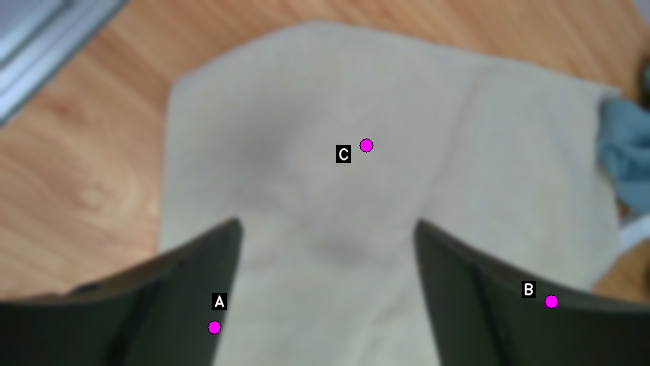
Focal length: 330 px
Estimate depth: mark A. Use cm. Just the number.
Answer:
11.5
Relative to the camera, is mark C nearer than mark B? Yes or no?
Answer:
No.
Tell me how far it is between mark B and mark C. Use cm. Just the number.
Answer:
23.6
